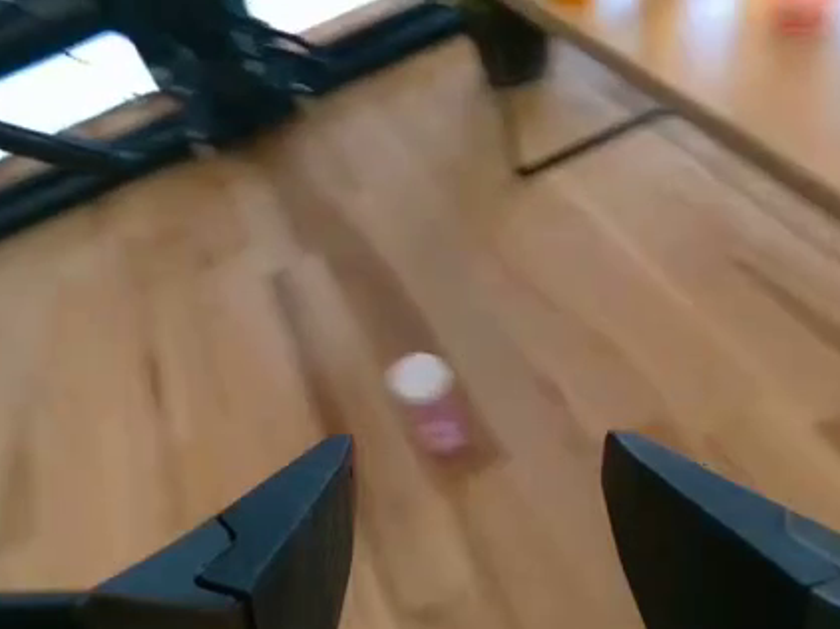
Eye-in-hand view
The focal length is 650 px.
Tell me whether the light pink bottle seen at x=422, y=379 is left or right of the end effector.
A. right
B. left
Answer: B
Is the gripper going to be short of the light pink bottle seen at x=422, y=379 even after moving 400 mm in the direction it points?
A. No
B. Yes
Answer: A
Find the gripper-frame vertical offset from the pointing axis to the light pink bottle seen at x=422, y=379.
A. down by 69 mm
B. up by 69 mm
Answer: A
